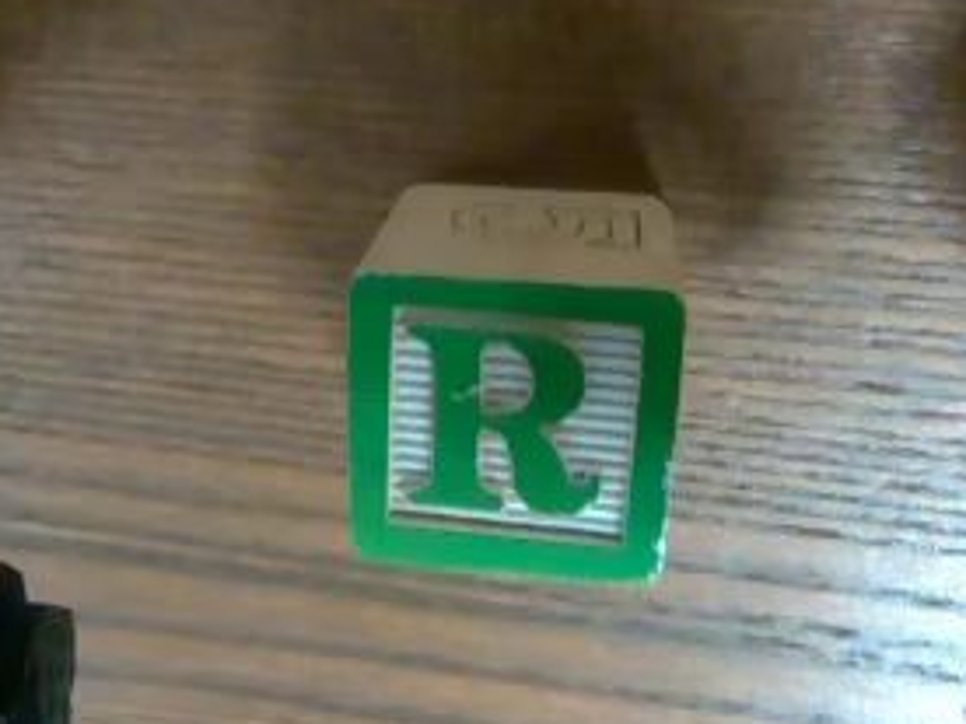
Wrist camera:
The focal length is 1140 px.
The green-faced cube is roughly 0.030 m across.
